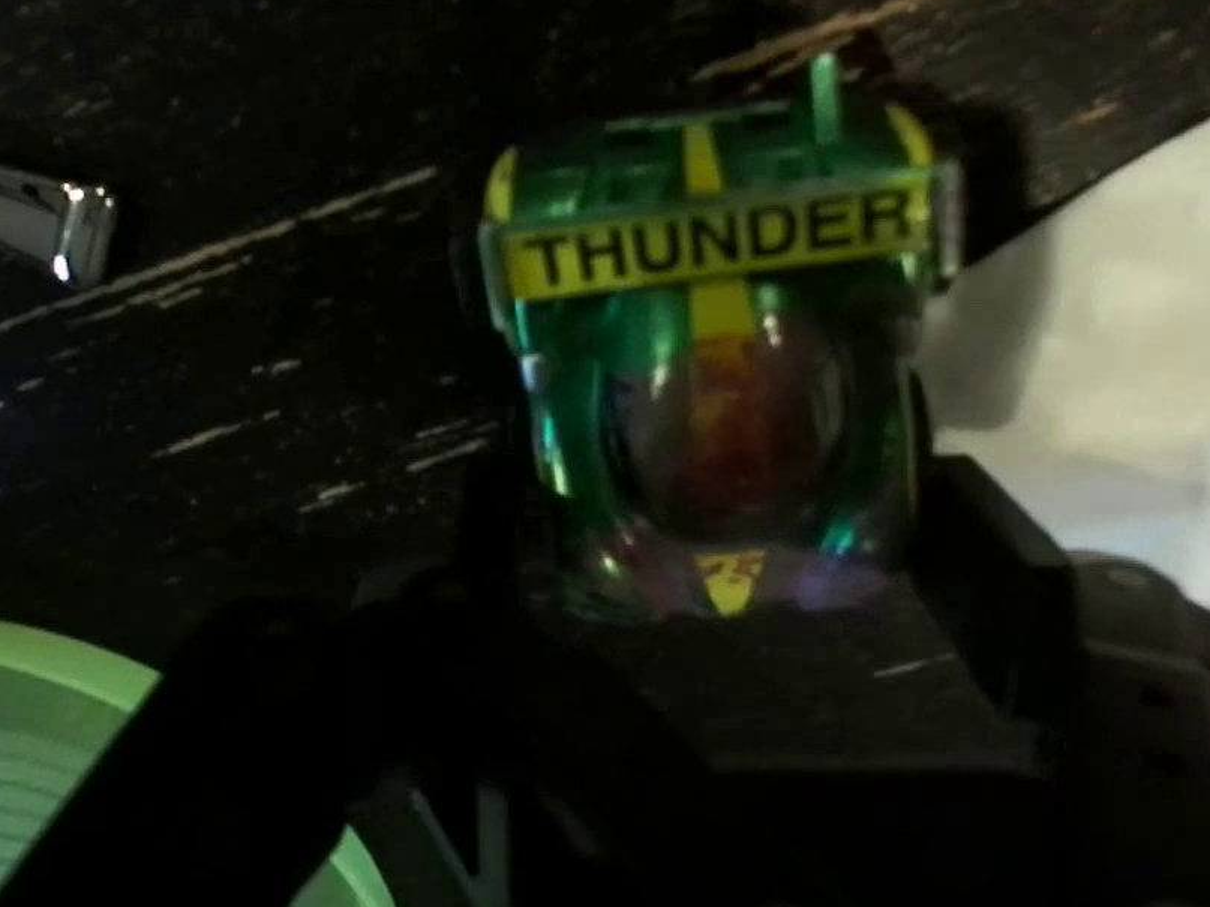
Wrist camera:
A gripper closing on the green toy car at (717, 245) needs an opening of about 2.0 inches.
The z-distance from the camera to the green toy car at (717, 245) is 5.1 inches.
